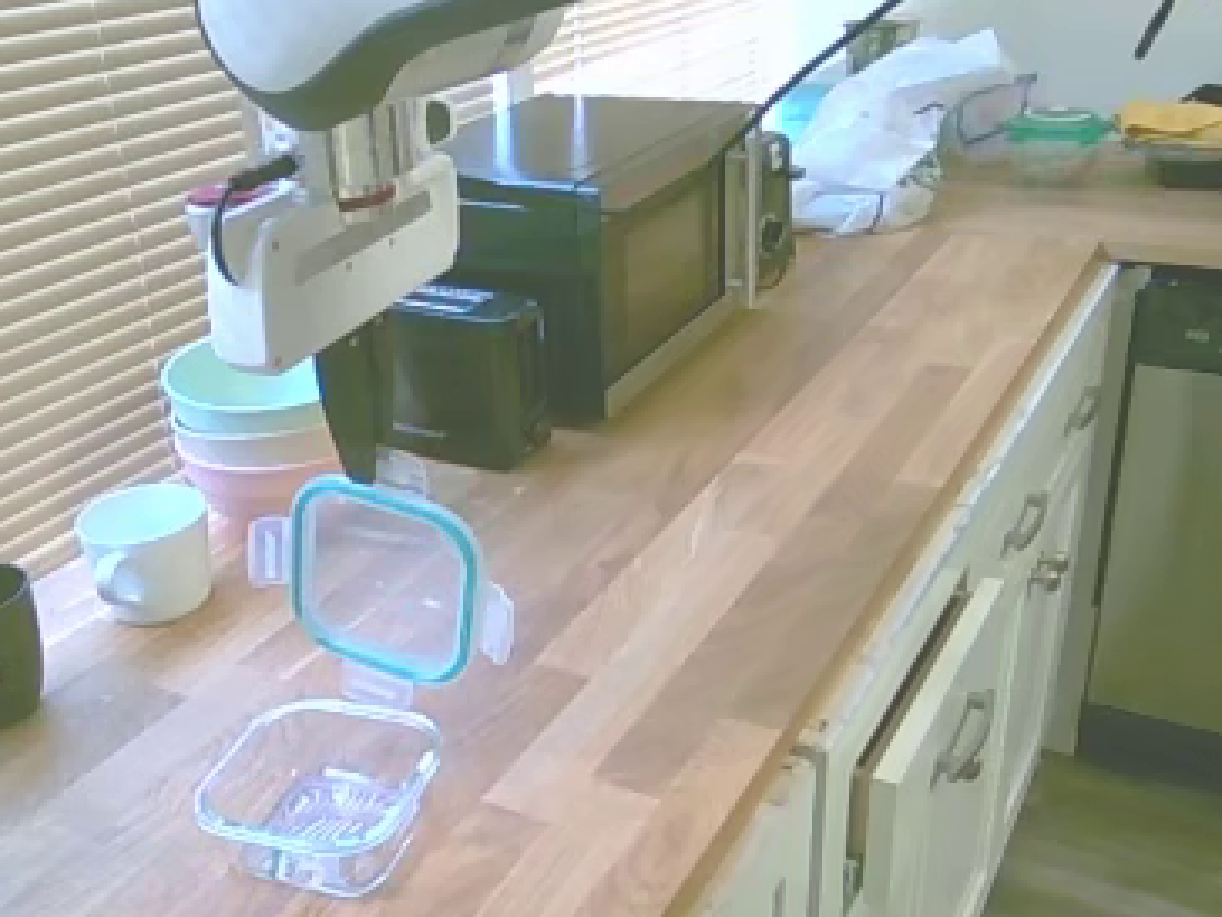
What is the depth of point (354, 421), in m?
0.745
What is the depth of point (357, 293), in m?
0.701
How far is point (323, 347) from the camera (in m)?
0.718
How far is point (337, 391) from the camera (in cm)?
73.6
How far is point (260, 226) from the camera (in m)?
0.623
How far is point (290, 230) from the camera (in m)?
0.638
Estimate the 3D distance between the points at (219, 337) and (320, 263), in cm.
6.6
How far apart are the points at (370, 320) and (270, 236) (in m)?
0.114
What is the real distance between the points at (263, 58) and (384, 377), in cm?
26.0
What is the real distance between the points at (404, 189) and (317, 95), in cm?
20.5
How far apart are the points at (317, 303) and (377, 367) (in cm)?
8.3
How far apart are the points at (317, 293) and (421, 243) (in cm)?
10.5
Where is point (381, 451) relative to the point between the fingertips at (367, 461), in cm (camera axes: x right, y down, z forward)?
0.8, -0.6, -0.6
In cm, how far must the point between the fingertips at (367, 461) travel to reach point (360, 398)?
5.2
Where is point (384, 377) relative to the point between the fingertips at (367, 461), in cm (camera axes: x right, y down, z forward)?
1.2, -4.7, -2.0
